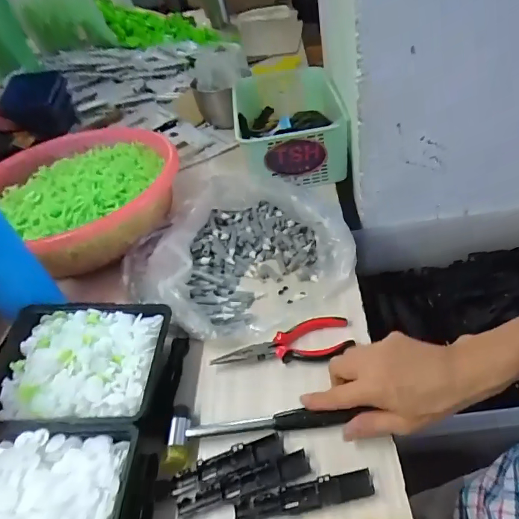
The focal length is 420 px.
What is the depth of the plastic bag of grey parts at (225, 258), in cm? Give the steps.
Opposite edges: (124, 258), (355, 258)
Real size parallel to the image plane ~ 31.7 cm
Apparent size = 355 - 124 = 231 px
Depth = focal length * real size / apparent size = 420 * 31.7 / 231 = 57.6 cm
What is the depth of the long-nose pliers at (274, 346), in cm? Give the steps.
Opposite edges: (210, 364), (348, 320)
Real size parallel to the image plane ~ 16.7 cm
Apparent size = sqrt((348 - 210)**2 + (364 - 320)**2) = 145 px
Depth = focal length * real size / apparent size = 420 * 16.7 / 145 = 48.4 cm
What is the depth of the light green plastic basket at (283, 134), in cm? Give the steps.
Opposite edges: (305, 67), (305, 185)
Real size parallel to the image plane ~ 22.3 cm
Apparent size = 185 - 67 = 118 px
Depth = focal length * real size / apparent size = 420 * 22.3 / 118 = 79.4 cm
